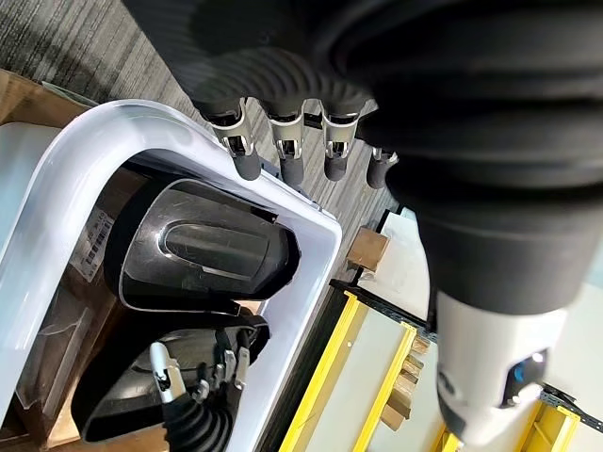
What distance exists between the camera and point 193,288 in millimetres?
333

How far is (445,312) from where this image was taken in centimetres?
6.7

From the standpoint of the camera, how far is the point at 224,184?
0.272 meters

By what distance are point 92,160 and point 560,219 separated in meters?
0.204

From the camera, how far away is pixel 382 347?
1400 mm

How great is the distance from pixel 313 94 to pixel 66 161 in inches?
6.00

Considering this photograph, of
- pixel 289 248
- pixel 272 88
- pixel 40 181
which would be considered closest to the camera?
pixel 272 88

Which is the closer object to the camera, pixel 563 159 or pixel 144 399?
pixel 563 159

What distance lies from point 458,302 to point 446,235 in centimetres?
1.6

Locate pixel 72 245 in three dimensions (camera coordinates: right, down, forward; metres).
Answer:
(-0.140, 0.001, 0.176)

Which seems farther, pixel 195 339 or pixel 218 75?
pixel 195 339

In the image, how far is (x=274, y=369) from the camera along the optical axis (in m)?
0.484

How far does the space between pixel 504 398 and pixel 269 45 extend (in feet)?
0.317

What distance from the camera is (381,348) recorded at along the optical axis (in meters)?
1.403

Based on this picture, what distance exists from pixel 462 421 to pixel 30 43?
27.56 inches

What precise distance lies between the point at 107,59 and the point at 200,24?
2.101 feet

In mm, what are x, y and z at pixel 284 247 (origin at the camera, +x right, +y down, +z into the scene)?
(-36, 6, 438)

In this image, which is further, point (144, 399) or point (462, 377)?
point (144, 399)

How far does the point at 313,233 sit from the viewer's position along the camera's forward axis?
1.481 feet

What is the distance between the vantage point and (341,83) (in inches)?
3.13

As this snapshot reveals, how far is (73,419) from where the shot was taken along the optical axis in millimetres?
281

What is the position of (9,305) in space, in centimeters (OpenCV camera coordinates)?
(-16.9, 3.6, 16.6)

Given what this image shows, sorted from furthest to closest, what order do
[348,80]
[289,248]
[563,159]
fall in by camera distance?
[289,248] → [348,80] → [563,159]
